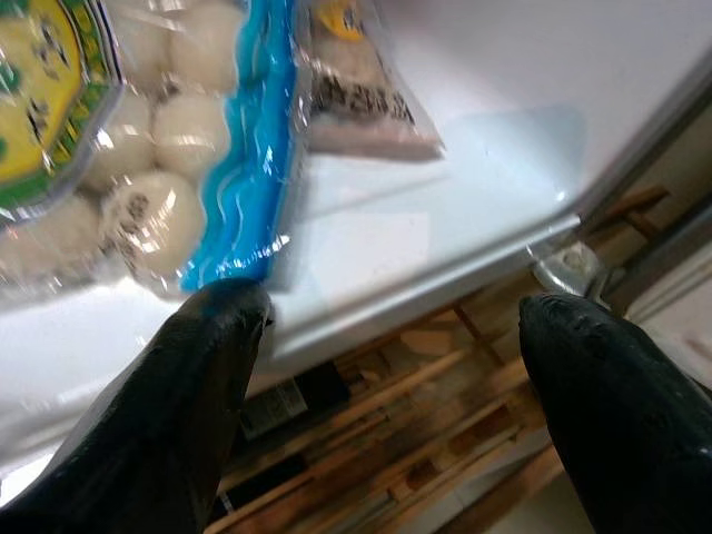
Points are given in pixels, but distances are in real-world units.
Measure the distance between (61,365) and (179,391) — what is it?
0.056 metres

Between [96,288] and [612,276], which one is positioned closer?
[96,288]

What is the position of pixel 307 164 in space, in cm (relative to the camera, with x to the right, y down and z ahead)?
(-1.7, -3.3, 15.2)

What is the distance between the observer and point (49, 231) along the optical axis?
10.3 cm

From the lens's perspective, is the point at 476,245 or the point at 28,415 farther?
the point at 476,245

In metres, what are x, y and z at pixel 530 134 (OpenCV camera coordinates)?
(0.066, -0.049, 0.171)

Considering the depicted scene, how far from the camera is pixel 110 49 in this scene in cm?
10.8

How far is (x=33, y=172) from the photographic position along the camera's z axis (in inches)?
3.93

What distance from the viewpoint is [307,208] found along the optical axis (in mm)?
141

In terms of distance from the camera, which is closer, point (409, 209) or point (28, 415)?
point (28, 415)

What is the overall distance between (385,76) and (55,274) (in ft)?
0.413

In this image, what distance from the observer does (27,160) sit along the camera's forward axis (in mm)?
99

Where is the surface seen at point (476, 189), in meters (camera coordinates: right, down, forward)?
(0.044, -0.027, 0.165)

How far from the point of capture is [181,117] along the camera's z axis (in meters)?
0.113

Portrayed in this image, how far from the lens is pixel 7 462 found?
8.8 cm

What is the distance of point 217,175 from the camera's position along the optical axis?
113mm

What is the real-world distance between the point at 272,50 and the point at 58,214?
68 millimetres

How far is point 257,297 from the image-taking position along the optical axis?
10.1cm

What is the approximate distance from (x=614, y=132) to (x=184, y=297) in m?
0.144

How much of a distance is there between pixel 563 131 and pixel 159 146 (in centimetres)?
13.5

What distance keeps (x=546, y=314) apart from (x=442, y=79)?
5.26 inches
